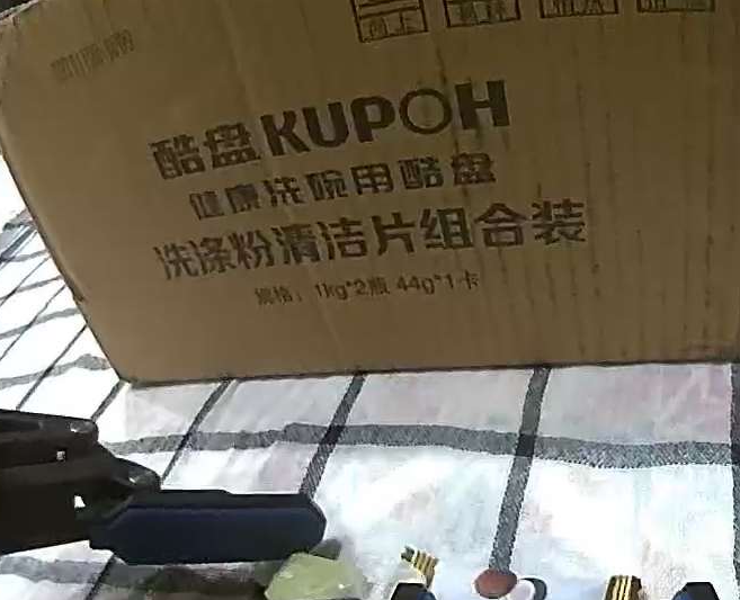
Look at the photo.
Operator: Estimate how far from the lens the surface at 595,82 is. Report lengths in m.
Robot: 0.151
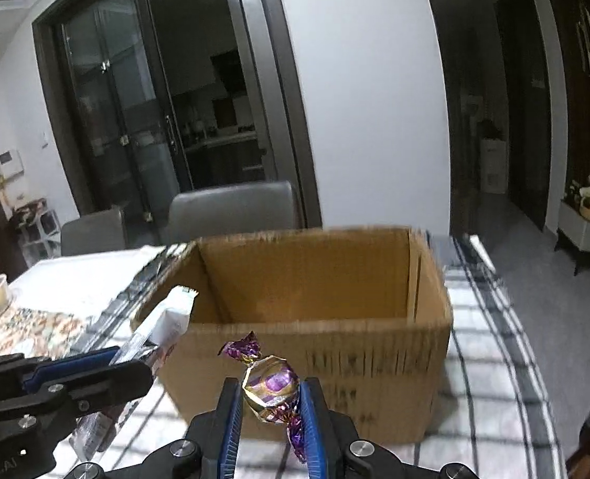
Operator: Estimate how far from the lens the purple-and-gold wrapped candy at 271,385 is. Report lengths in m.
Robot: 0.111
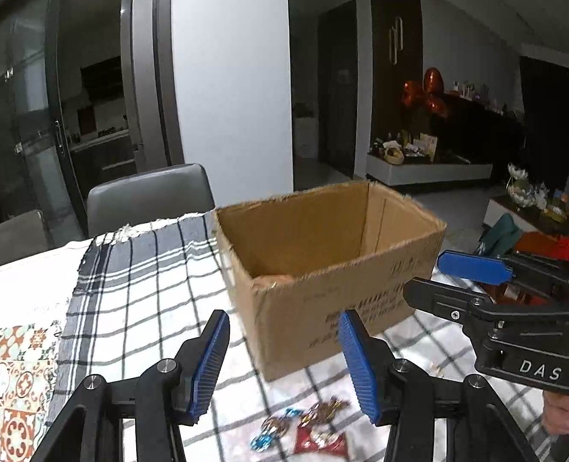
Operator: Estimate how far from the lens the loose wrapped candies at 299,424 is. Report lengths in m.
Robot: 0.210
